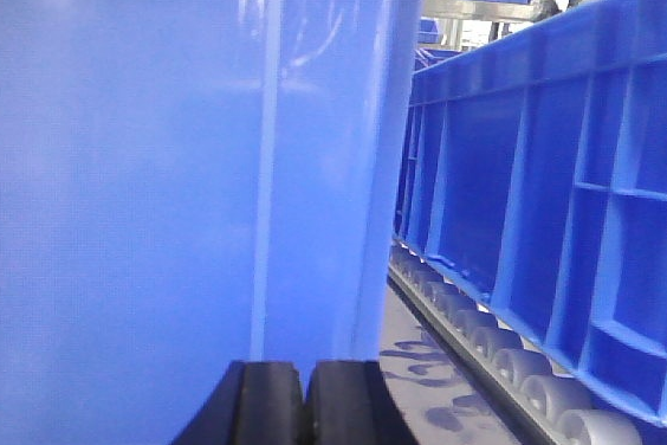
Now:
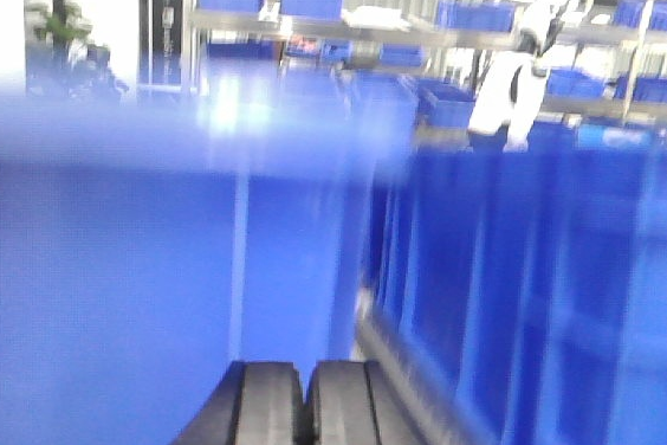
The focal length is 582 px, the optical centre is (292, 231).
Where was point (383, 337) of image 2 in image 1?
[405, 271]
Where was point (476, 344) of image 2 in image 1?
[515, 243]
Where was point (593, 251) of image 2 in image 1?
[664, 95]
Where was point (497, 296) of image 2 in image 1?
[542, 183]
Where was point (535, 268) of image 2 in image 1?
[591, 135]
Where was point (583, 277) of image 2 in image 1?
[651, 128]
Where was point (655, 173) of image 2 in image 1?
out of view
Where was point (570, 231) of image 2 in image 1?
[636, 80]
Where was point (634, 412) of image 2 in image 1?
out of view
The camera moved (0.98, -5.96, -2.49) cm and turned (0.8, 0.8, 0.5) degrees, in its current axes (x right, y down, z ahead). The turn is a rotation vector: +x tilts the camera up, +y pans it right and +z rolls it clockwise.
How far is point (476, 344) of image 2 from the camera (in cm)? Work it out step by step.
Match in image 1: (515, 243)
Lens distortion: small
Corrected for the turn = (515, 243) rotated by (-0.8, -0.8, -0.5) degrees = (506, 249)
Parallax in y = 249 - 344 = -95 px
Pixels from centre = 249 - 231 = 18 px
Depth = (focal length · move down - pixels from centre · move ahead) / parallax = (582 · (-5.96) - 18 · (-2.49)) / (-95) = (-3468.72 - (-44.82)) / (-95) = -3423.9 / (-95) = 36.0 cm
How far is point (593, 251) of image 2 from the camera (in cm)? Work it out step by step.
Match in image 1: (664, 95)
Lens distortion: small
Corrected for the turn = (664, 95) rotated by (-0.8, -0.8, -0.5) degrees = (650, 102)
Parallax in y = 102 - 251 = -149 px
Pixels from centre = 102 - 231 = -129 px
Depth = (focal length · move down - pixels from centre · move ahead) / parallax = (582 · (-5.96) - (-129) · (-2.49)) / (-149) = (-3468.72 - 321.21) / (-149) = -3789.93 / (-149) = 25.4 cm
